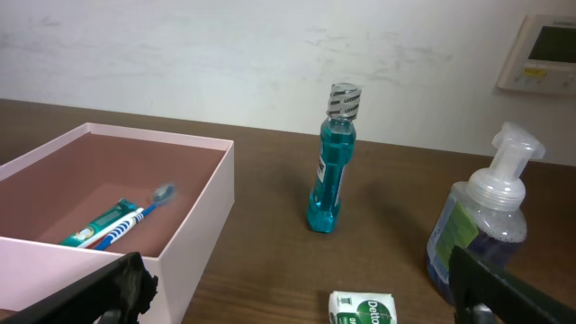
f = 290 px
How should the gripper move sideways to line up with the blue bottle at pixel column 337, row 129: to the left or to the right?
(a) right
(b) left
(a) right
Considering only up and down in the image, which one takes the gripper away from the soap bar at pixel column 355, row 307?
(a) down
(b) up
(b) up
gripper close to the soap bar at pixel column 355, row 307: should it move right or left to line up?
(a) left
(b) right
(b) right
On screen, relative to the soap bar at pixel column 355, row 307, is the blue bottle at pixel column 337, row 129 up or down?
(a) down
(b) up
(b) up
